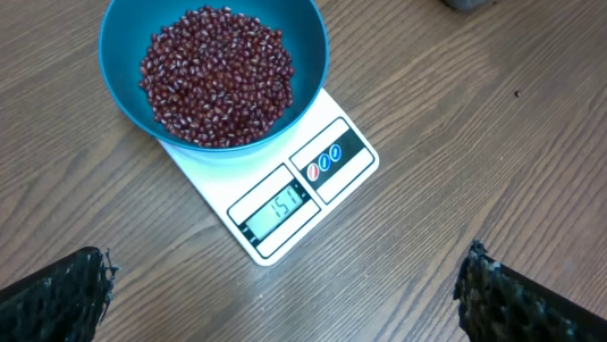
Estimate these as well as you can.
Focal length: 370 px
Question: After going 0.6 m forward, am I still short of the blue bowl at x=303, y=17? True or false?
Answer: False

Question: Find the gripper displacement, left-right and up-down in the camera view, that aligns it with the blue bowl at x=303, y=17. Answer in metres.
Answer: right 0.013; up 0.028

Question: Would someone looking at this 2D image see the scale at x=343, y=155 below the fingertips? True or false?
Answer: False

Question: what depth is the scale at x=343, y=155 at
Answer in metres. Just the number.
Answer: 0.349

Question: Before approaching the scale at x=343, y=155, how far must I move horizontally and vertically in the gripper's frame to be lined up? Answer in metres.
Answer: right 0.053; down 0.095

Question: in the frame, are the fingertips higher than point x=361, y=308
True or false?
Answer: True

